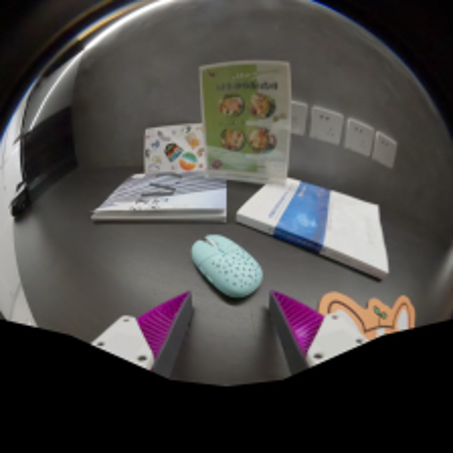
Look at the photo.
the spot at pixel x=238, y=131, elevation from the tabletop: 14 centimeters.
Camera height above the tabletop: 19 centimeters.
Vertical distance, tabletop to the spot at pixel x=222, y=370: 0 centimeters.
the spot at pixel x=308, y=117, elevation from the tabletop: 19 centimeters.
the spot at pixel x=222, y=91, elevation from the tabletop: 24 centimeters.
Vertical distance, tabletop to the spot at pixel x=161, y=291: 0 centimeters.
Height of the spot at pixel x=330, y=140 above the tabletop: 14 centimeters.
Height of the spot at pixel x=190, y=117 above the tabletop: 17 centimeters.
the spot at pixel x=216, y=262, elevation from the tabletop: 4 centimeters.
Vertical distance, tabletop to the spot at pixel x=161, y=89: 30 centimeters.
